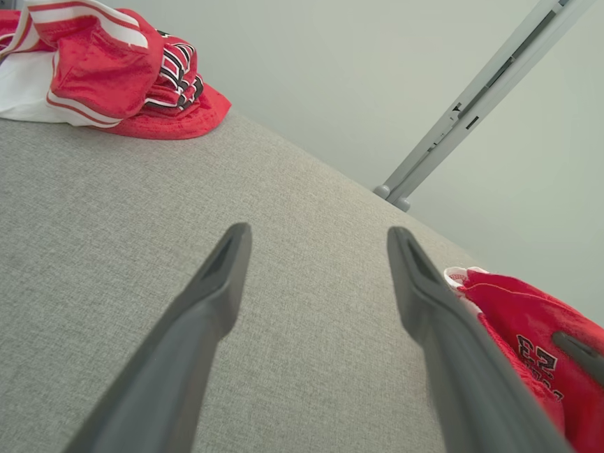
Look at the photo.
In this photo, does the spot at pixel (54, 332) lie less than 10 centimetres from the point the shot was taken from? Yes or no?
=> no
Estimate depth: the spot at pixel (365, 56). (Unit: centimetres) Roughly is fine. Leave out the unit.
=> 72
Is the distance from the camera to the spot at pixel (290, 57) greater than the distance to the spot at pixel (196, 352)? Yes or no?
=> yes
